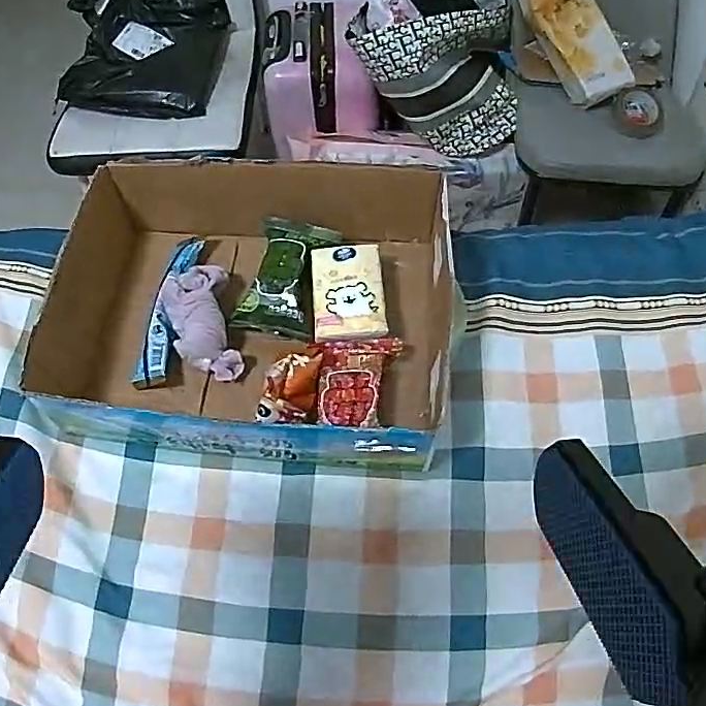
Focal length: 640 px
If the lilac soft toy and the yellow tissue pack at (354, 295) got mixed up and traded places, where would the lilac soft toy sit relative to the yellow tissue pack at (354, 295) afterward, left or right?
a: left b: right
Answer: b: right
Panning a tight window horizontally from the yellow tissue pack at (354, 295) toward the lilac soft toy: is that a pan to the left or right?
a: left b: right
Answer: a: left
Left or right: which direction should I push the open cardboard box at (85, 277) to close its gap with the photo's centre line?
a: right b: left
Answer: a: right
